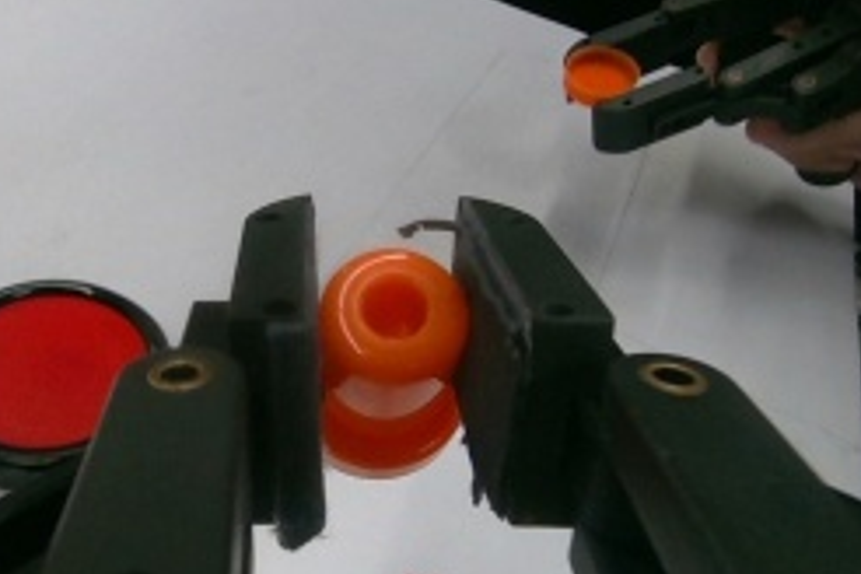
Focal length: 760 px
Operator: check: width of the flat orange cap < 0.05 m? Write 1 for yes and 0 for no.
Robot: 1
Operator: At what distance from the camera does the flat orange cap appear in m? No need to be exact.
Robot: Roughly 0.28 m from the viewpoint.
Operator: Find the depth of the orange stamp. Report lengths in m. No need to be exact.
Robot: The depth is 0.10 m.
